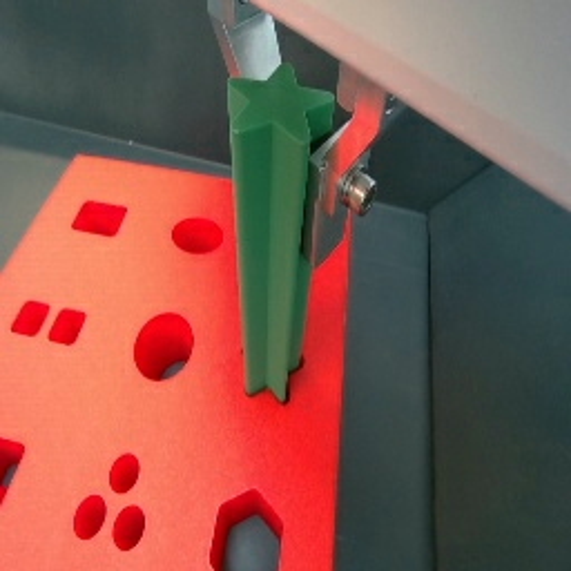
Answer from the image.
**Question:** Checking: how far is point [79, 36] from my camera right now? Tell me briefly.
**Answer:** 13.1 inches or so.

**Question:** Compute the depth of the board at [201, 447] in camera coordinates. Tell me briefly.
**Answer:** Estimated at 7.3 inches.

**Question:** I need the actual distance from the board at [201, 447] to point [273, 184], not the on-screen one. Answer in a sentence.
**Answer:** It's about 4.7 inches.

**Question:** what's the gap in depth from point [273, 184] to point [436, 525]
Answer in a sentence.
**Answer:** Point [436, 525] is farther by 3.6 inches.

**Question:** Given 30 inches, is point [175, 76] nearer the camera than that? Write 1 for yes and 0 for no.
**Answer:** 1

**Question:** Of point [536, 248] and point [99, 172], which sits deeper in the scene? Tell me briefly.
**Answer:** point [99, 172]

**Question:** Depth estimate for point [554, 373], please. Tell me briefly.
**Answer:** Approximately 7.8 inches.

